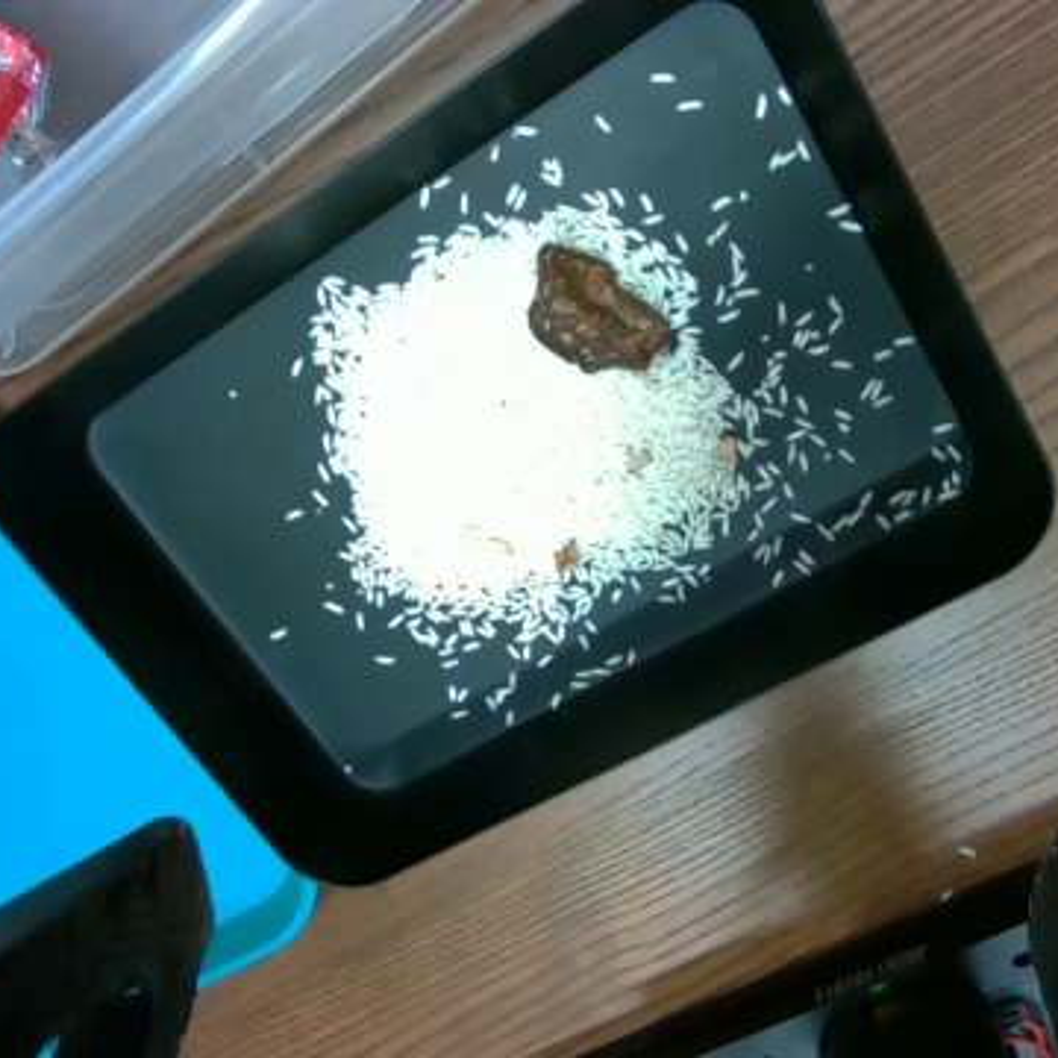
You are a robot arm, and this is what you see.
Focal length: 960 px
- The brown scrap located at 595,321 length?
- 4.3 cm.
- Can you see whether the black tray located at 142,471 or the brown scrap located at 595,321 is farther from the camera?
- The black tray.
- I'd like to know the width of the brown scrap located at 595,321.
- 2.9 cm.
